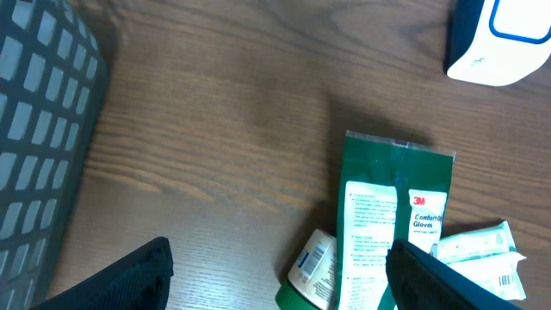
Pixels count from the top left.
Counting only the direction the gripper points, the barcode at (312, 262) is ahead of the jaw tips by 12 centimetres.
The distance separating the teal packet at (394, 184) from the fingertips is 19 centimetres.
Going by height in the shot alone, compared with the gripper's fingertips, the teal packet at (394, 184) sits higher.
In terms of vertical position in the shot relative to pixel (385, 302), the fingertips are further up.
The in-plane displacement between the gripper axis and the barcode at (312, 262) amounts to 3 centimetres right and 13 centimetres down.
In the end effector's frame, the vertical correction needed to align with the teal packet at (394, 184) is 7 centimetres down.
